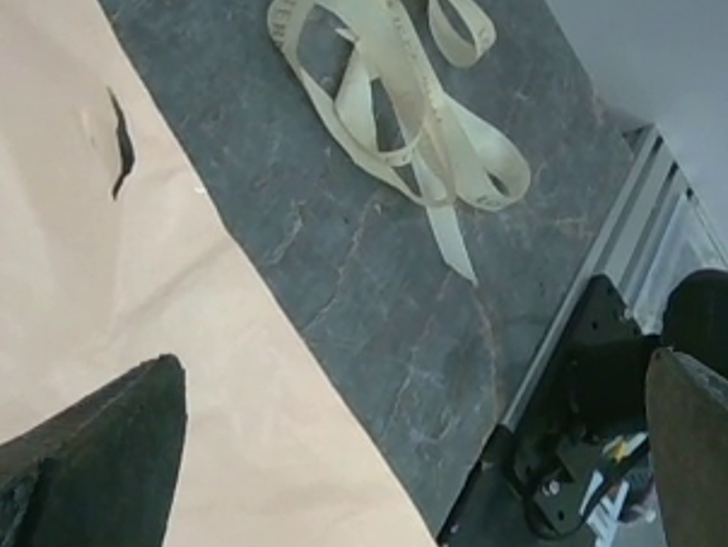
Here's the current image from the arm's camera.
Query: Range to point x=398, y=343?
a. 53.5 centimetres b. 36.6 centimetres c. 78.2 centimetres d. 114.3 centimetres
Result: a
Query: What's the camera's distance to point x=717, y=114?
a. 17.1 centimetres b. 37.0 centimetres c. 7.9 centimetres d. 80.2 centimetres
Result: d
Query: the depth at point x=184, y=3?
a. 14.6 centimetres b. 48.1 centimetres c. 8.0 centimetres d. 26.5 centimetres
Result: b
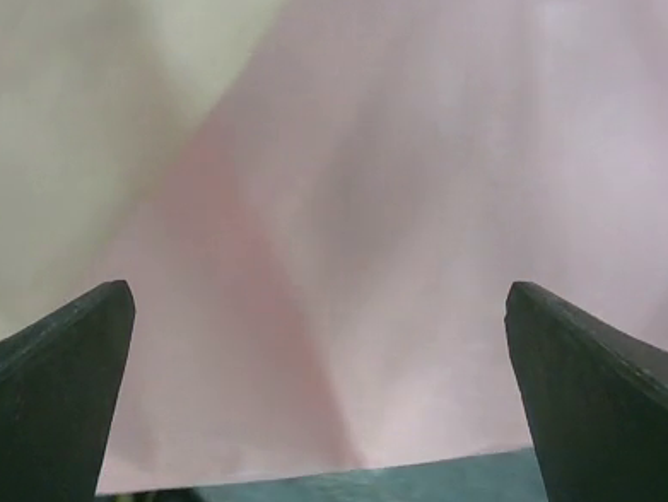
Query: Range to point x=14, y=429?
a. 9.5 centimetres b. 5.0 centimetres
Result: a
Query: What's the camera's distance to point x=482, y=294?
a. 34.3 centimetres b. 24.1 centimetres
Result: b
Query: the depth at point x=231, y=209?
a. 29.5 centimetres b. 20.0 centimetres
Result: a
